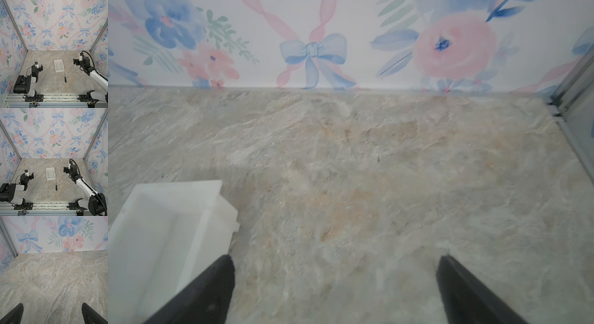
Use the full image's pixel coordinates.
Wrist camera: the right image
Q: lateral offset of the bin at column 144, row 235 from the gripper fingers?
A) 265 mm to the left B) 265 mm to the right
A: A) 265 mm to the left
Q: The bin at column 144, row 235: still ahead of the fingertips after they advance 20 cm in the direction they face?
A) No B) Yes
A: A) No
